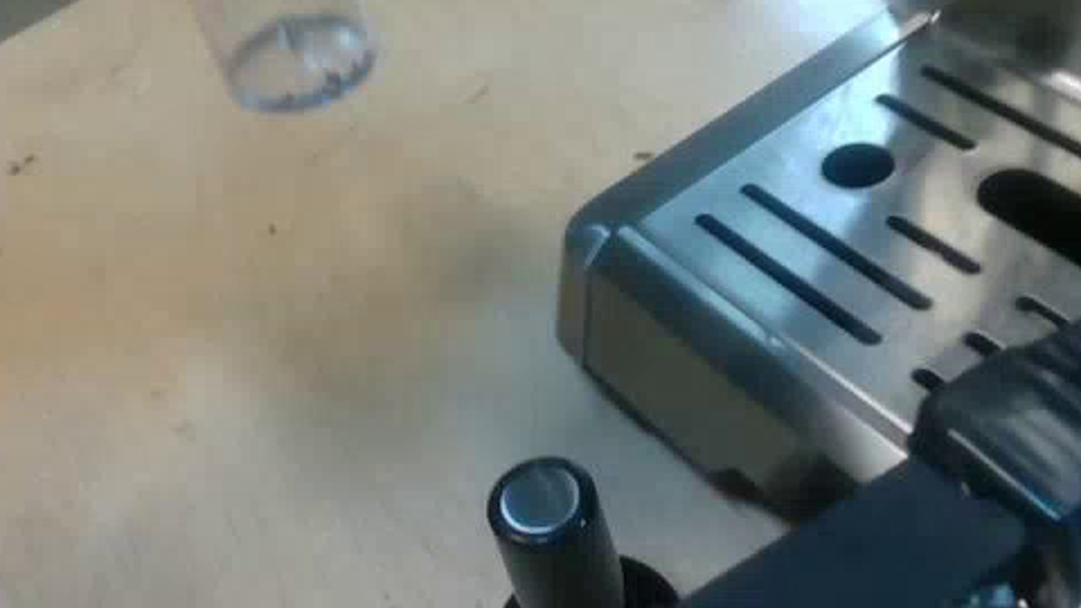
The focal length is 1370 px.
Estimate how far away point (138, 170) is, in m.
0.54
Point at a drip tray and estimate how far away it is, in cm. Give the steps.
Location: (908, 210)
Edges: (633, 410), (1073, 100)
Apparent size = sqrt((1073 - 633)^2 + (410 - 100)^2) = 538 px
Actual size ≈ 13.8 cm
Distance from the camera = focal length * actual size / apparent size = 1370 * 13.8 / 538 = 35.1 cm
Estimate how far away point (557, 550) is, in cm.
29.5
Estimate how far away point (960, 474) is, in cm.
17.2
